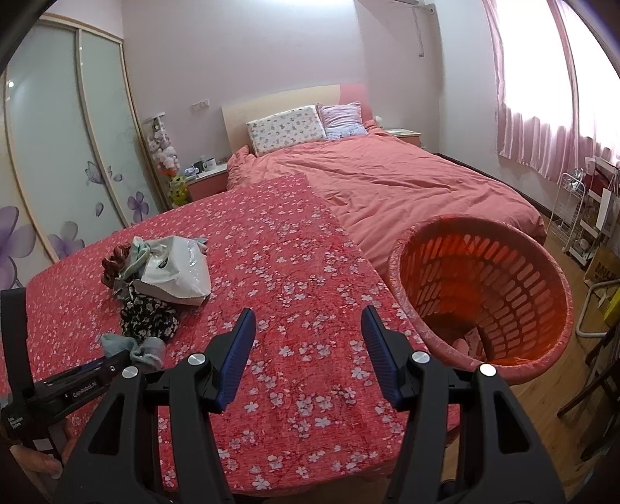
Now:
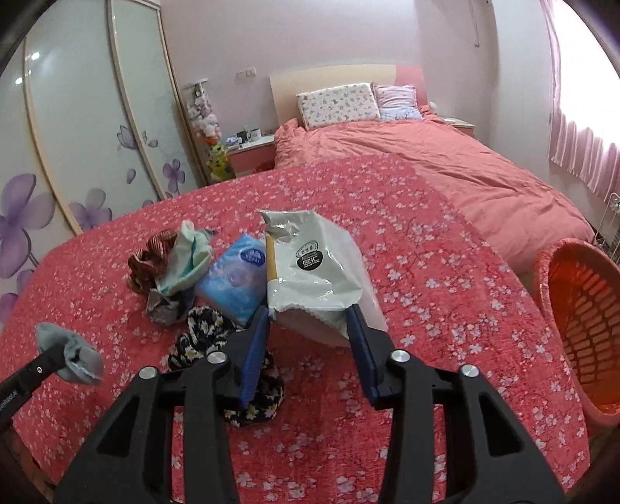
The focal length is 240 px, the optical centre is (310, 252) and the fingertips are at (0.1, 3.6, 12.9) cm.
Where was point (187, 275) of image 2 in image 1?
[134, 266]
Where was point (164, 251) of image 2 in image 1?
[123, 255]
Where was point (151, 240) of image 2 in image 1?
[115, 248]
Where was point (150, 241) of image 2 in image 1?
[114, 249]
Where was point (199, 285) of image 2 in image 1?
[141, 271]
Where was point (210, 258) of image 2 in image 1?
[147, 253]
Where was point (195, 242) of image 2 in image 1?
[140, 246]
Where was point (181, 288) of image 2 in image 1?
[131, 272]
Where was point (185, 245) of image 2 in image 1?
[135, 250]
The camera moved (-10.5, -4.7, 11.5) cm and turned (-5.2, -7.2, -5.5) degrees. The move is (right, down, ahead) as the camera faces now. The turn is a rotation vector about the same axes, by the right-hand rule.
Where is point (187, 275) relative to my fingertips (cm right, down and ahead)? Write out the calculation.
In image 1: (134, 266)
Lens distortion: too large to triangulate
Depth ≈ 17.3 cm
Right of the camera ≈ -9.9 cm
Down from the camera ≈ 1.8 cm
From the fingertips = (right, down, depth) - fingertips = (-9.9, 1.8, 17.3) - (0.1, 3.6, 12.9) = (-10.0, -1.8, 4.4) cm
Would the fingertips close on that exact spot? no
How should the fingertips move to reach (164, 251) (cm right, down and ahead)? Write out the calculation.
In image 1: (123, 255)
Lens distortion: too large to triangulate
Depth ≈ 18.5 cm
Right of the camera ≈ -13.1 cm
Down from the camera ≈ 0.0 cm
From the fingertips = (right, down, depth) - fingertips = (-13.1, 0.0, 18.5) - (0.1, 3.6, 12.9) = (-13.2, -3.6, 5.6) cm
Would the fingertips close on that exact spot? no
